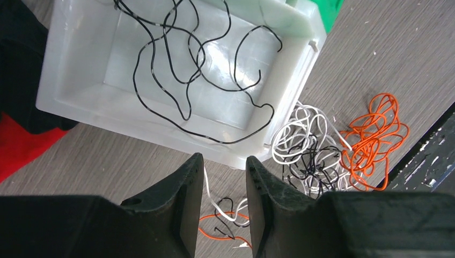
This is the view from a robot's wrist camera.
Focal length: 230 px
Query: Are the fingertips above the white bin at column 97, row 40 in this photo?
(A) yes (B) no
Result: (B) no
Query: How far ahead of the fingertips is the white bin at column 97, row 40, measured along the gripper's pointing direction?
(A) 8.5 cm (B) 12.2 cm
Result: (A) 8.5 cm
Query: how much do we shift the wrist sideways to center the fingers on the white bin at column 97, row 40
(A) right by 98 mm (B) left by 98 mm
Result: (B) left by 98 mm
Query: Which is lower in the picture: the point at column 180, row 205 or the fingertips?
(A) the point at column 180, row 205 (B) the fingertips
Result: (A) the point at column 180, row 205
